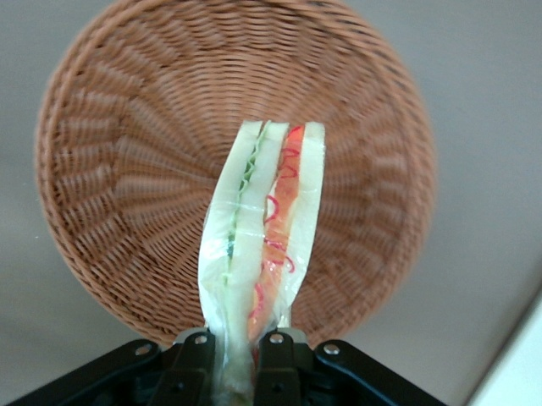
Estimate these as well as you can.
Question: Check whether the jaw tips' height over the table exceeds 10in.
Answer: no

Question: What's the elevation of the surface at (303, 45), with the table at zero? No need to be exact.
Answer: 1in

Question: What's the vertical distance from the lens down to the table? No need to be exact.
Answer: 11in

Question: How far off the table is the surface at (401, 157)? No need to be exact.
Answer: 2in

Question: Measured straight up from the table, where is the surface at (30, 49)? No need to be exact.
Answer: 0in

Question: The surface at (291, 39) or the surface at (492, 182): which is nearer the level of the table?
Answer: the surface at (492, 182)

